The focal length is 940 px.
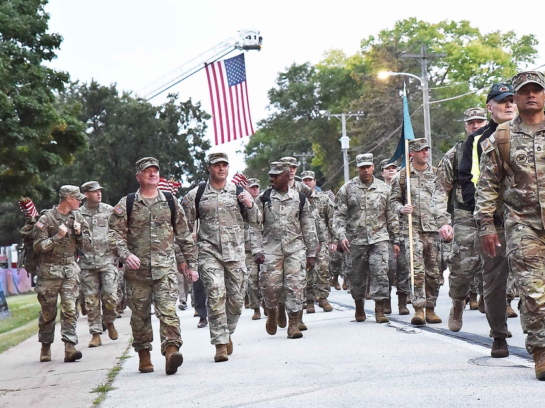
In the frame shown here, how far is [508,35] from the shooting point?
70575 millimetres

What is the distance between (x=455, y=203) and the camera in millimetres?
10256

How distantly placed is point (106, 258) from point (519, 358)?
24.4 ft

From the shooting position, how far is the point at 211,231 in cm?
1022

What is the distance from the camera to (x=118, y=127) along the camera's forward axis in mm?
54257

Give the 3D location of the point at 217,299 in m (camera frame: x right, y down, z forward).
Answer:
(-0.57, 1.00, 9.87)

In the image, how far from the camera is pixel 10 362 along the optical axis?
11935mm

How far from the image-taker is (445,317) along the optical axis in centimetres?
1241

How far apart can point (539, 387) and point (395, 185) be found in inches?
260

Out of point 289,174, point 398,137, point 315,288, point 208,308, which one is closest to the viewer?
point 208,308

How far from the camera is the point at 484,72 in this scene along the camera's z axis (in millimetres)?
67092

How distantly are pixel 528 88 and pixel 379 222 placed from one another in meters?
6.00

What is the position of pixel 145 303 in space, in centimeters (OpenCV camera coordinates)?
(-130, 102, 963)

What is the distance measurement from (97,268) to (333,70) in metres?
63.9

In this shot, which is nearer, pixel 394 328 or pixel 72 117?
pixel 394 328

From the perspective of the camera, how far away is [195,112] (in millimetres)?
56239

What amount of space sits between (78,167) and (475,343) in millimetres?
45150

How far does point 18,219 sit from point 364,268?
174 ft

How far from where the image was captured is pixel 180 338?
9337 mm

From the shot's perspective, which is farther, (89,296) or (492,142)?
(89,296)

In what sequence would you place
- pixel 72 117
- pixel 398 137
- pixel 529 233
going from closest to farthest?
1. pixel 529 233
2. pixel 72 117
3. pixel 398 137

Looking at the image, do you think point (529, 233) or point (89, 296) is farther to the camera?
point (89, 296)

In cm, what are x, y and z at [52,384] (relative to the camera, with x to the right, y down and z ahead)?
(-216, 178, 923)
